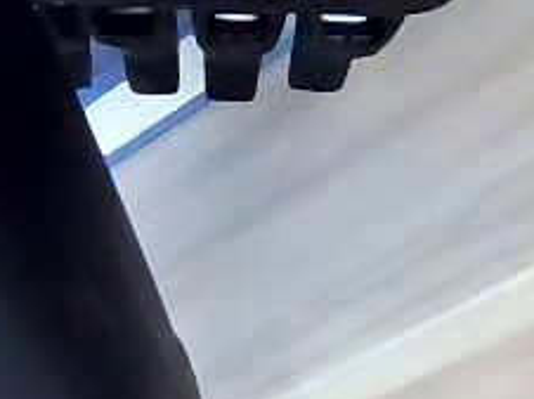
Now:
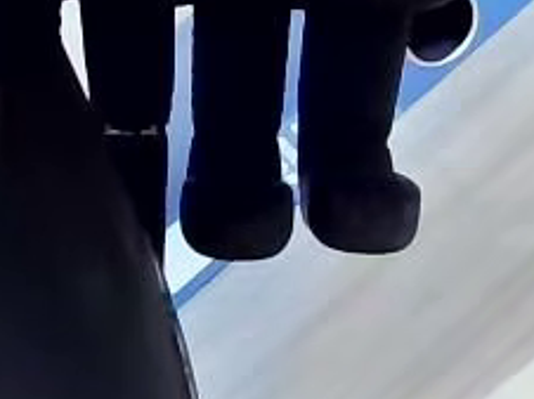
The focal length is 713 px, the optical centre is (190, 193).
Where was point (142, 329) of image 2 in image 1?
on the gripper
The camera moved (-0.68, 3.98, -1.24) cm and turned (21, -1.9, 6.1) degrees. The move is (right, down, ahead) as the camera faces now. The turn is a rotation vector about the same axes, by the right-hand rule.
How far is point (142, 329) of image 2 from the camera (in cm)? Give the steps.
Same point in image 1: it moves with the camera, so can't triangulate
Depth ≈ 6.9 cm
